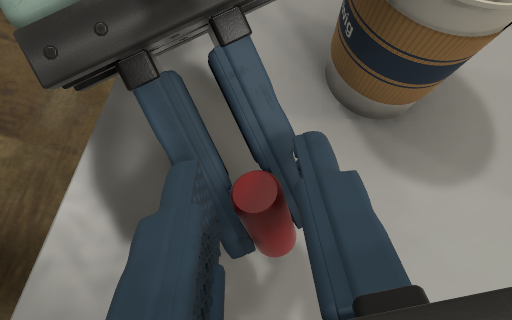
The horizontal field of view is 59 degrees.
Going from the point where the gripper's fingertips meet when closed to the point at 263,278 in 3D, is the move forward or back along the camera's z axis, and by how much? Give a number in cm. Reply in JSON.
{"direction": "forward", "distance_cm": 7.4}

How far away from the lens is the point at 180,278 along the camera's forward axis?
98mm

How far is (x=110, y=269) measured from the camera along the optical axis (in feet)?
0.71

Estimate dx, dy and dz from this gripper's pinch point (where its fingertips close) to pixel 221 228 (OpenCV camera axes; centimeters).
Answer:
(-1.3, 1.8, 1.7)

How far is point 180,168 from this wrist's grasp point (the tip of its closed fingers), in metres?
0.03

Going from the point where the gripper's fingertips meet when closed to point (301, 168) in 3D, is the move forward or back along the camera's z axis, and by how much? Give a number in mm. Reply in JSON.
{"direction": "back", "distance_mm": 27}

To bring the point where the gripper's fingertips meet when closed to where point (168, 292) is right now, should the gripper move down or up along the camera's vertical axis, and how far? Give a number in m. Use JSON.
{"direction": "down", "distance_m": 0.020}

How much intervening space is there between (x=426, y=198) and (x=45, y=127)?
3.231 ft

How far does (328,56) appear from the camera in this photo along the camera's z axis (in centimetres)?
28.6

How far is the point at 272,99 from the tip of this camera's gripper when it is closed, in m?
0.03

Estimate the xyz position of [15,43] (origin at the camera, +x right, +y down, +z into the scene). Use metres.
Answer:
(-0.600, -0.291, 1.135)

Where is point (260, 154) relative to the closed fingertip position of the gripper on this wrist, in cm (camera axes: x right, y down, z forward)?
(0.2, -1.0, 1.6)

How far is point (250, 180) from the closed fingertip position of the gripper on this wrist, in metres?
0.002

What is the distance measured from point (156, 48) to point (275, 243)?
0.09 m

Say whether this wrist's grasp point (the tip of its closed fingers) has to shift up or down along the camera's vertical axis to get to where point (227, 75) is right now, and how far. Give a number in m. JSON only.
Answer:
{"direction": "up", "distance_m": 0.038}

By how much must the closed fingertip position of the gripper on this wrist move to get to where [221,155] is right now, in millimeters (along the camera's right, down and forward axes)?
(-19, -10, 100)

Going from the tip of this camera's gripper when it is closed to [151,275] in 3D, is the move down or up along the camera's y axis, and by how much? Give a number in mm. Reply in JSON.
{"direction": "down", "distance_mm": 18}

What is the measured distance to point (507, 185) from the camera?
0.28 m

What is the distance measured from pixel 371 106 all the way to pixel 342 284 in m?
0.20

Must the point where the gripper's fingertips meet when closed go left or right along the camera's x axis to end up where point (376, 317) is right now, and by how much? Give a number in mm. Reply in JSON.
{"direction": "right", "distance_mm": 17}
